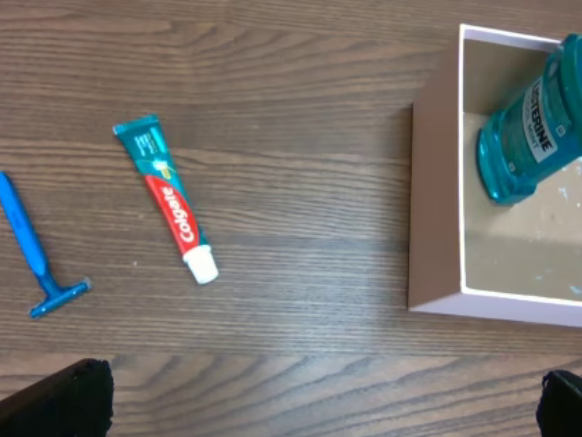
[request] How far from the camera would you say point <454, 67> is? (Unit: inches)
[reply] 11.7in
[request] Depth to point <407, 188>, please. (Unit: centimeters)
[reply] 37.2cm
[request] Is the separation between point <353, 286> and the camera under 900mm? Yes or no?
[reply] Yes
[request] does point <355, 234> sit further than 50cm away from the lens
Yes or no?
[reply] No
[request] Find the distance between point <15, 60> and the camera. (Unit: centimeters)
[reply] 38.2cm
